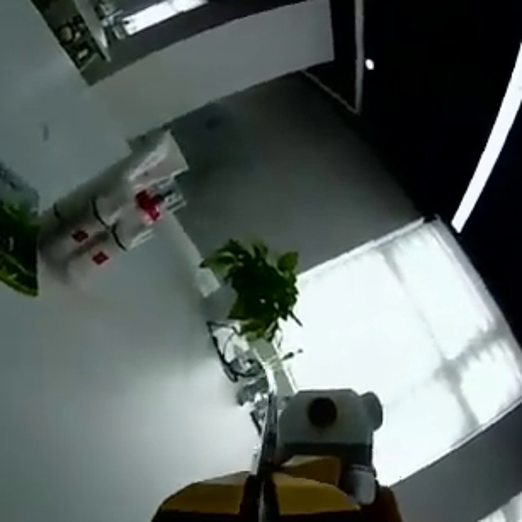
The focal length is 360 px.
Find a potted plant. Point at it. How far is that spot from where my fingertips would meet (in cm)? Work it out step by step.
Where the fingertips would meet: pixel (248, 447), depth ≈ 12.4 cm
Potted plant: pixel (262, 279), depth ≈ 125.3 cm
Forward = object depth - fingertip depth = 125.3 - 12.4 = 112.9 cm
Right of the fingertips ≈ 2.8 cm
Down from the fingertips ≈ -15.3 cm
Total distance = √(forward² + right² + down²) = √(112.9² + 2.8² + (-15.3)²) = 114.0 cm
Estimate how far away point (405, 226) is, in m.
2.89
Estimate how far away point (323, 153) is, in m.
3.18
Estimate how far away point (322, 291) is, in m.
2.80
